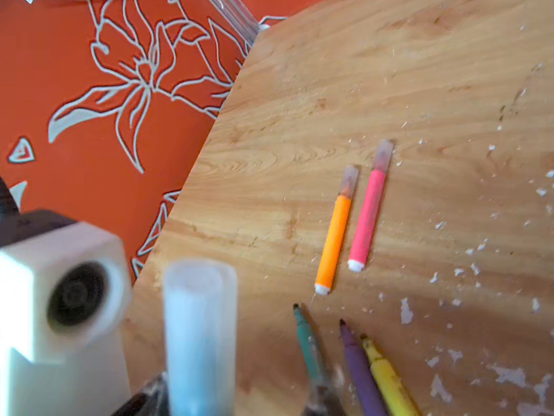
Suppose a toy car drives from the pink-red pen at 374,192 straight to the photo's right side. Does it have to cross the middle of the photo?
No.
Left or right: which direction should I push the pink-red pen at 374,192 to close its gap with the photo's centre line?
Left.
